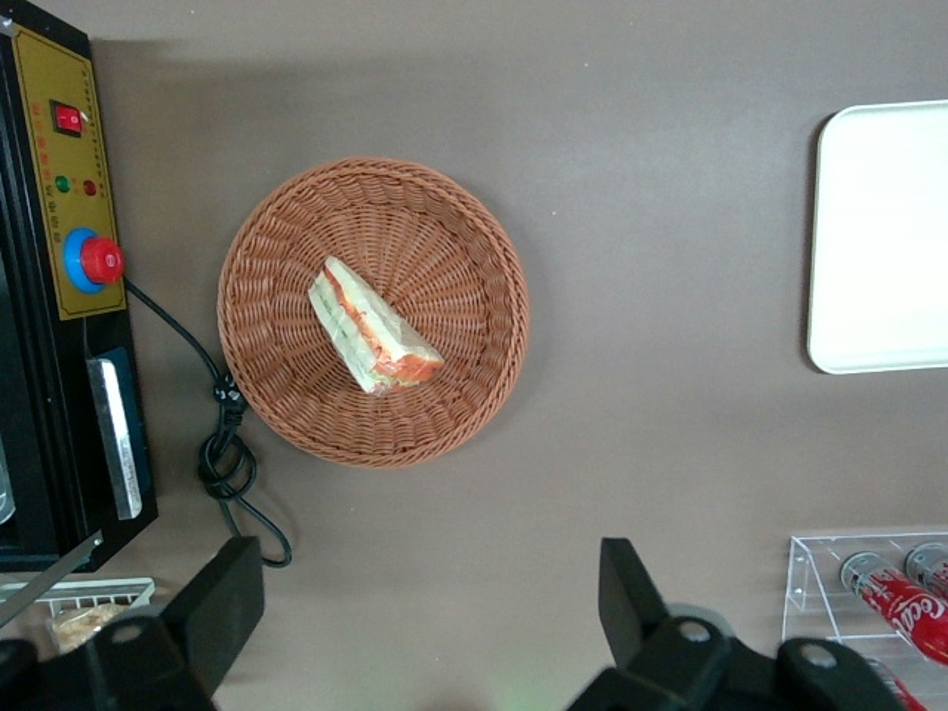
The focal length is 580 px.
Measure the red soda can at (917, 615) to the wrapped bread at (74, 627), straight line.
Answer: approx. 87.9cm
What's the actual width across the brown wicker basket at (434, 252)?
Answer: approx. 29.0cm
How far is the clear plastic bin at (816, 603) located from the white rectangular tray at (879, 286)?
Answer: approx. 36.9cm
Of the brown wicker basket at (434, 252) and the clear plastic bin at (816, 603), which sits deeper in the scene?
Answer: the clear plastic bin
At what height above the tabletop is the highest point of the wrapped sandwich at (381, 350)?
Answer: approx. 12.8cm
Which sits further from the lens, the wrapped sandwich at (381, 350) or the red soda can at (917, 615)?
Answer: the red soda can
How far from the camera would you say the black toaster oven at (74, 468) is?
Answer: approx. 49.1cm
